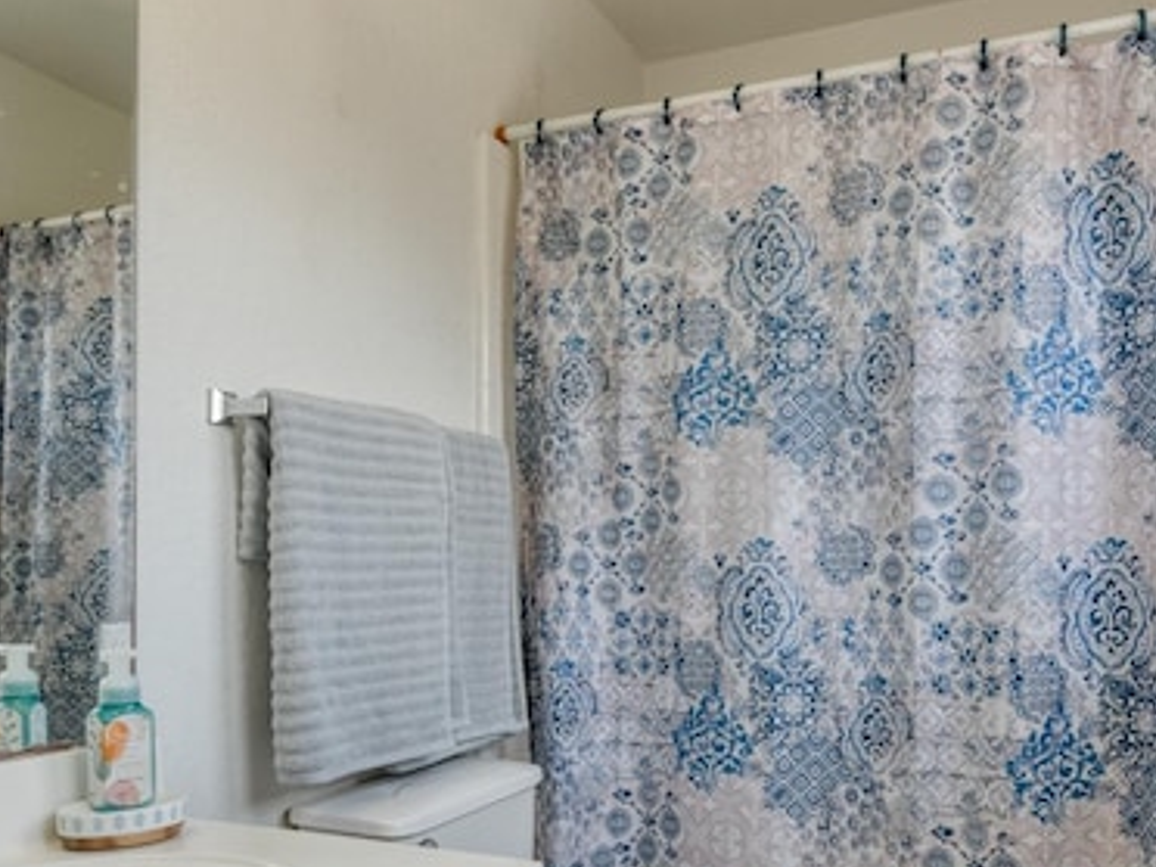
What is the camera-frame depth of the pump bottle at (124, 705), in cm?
113.0
